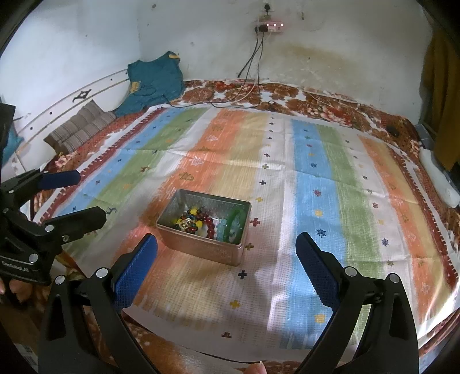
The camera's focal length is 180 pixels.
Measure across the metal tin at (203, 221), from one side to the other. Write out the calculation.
Physical size ~ 11.2 cm
Edge pixels: (195, 256), (210, 194)
Size in the image = sqrt((210 - 195)**2 + (256 - 194)**2) = 64 px
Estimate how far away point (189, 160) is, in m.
0.485
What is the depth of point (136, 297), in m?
0.210
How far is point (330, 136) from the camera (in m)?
0.604
